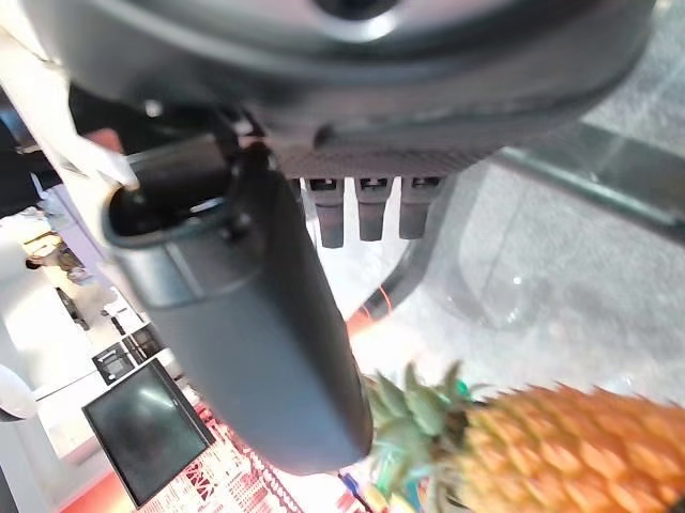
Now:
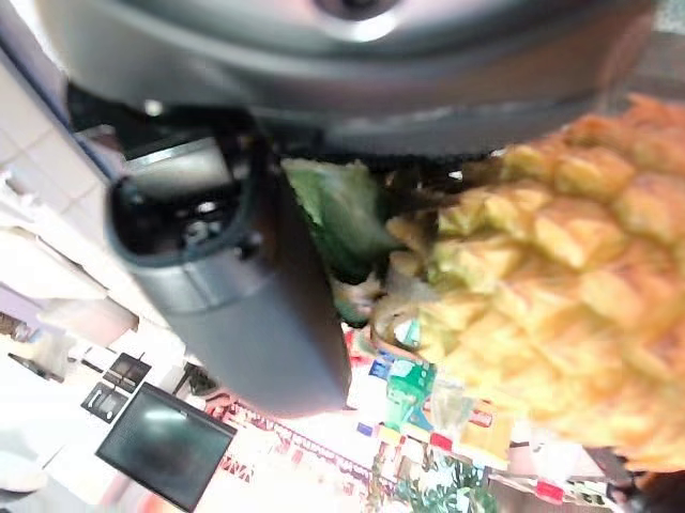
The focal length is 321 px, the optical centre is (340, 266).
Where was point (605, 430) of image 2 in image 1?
out of view
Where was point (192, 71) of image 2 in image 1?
on the gripper
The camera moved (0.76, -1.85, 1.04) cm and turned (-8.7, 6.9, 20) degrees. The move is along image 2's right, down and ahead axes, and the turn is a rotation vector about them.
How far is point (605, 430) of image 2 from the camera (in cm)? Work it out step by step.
Match in image 1: out of view, so can't triangulate
Depth by eye ≈ 7.9 cm
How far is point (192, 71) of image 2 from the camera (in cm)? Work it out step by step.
Match in image 1: it moves with the camera, so can't triangulate
Depth by eye ≈ 4.4 cm
